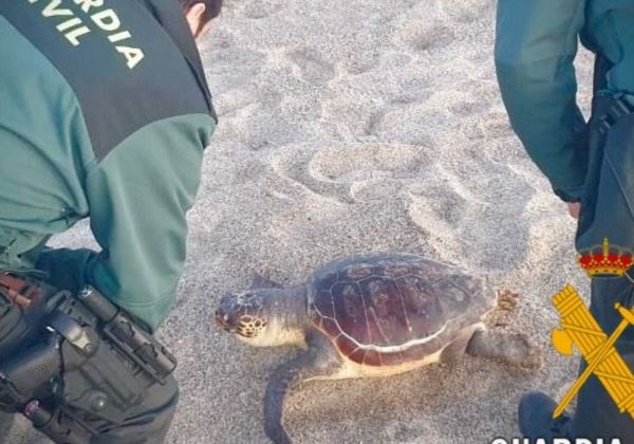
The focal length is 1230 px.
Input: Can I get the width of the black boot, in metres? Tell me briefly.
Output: The estimated width of the black boot is 0.11 metres.
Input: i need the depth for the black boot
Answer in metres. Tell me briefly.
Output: From the lens, the black boot is about 2.80 metres away.
